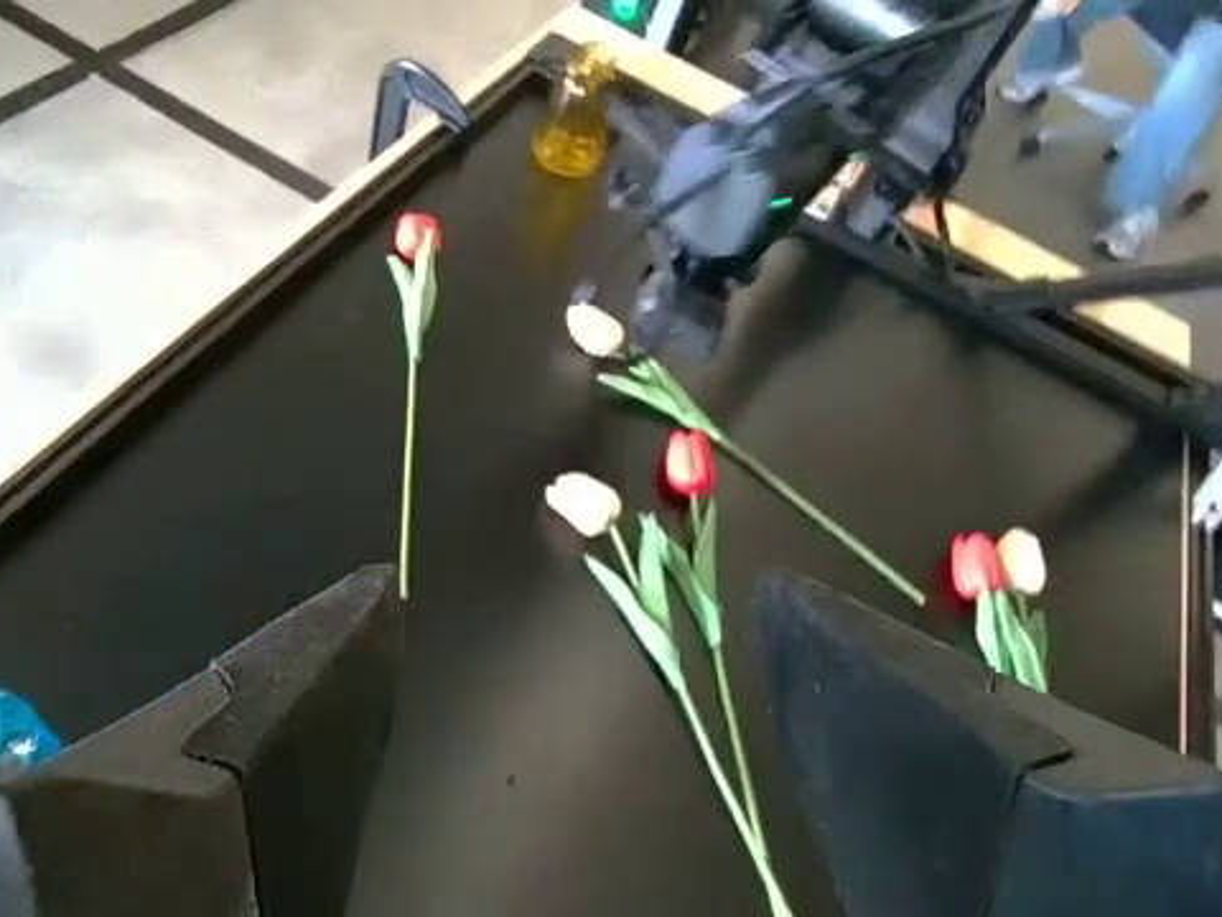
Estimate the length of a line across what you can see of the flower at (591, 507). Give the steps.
Physical size ≈ 4.8 cm
Edge pixels: (557, 478), (611, 524)
Size in pixels = √((611 − 557)² + (524 − 478)²) = 71 px
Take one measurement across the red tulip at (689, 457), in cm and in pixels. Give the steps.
Physical size ≈ 4.7 cm
Edge pixels: (689, 431), (689, 495)
Size in pixels = 495 − 431 = 64 px
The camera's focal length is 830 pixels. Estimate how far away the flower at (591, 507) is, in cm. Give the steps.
Depth = focal length × physical size ÷ size in pixels = 830 × 4.8 ÷ 71 = 56.1 cm
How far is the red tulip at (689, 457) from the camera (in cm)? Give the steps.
Depth = focal length × physical size ÷ size in pixels = 830 × 4.7 ÷ 64 = 61.0 cm
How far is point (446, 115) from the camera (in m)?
0.750
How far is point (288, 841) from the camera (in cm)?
6.6
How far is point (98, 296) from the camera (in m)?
1.655
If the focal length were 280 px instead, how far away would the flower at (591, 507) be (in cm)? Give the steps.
Depth = focal length × physical size ÷ size in pixels = 280 × 4.8 ÷ 71 = 18.9 cm
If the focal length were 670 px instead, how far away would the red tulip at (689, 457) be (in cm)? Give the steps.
Depth = focal length × physical size ÷ size in pixels = 670 × 4.7 ÷ 64 = 49.2 cm
